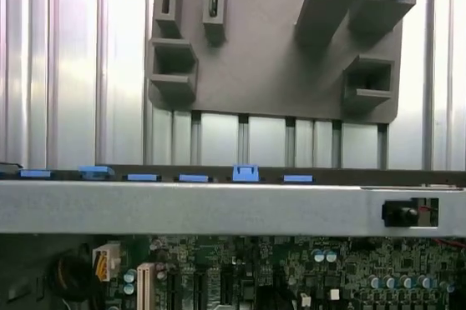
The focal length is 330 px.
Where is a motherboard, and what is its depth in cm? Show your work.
Pixel: (167, 282)
Endpoints: (105, 297), (457, 286)
Size in pixels = sqrt((457 - 105)^2 + (297 - 286)^2) = 352 px
Real size: about 27.7 cm
Distance from the camera = focal length * real size / size in pixels = 330 * 27.7 / 352 = 26.0 cm
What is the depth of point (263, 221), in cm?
10.8
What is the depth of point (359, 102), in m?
0.25
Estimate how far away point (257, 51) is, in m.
0.27
